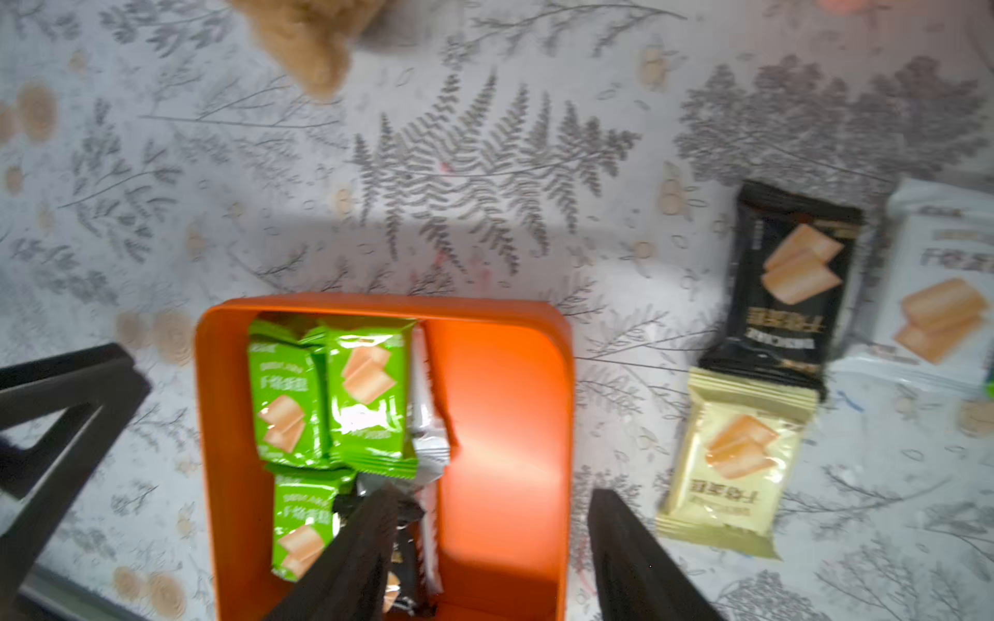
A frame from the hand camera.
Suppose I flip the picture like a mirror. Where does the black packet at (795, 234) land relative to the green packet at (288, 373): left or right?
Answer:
left
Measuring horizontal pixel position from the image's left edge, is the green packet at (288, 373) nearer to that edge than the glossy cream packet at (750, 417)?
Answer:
yes
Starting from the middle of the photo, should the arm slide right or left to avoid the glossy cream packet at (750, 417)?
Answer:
left
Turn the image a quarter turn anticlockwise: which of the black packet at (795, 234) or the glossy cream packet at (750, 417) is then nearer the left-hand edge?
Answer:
the black packet
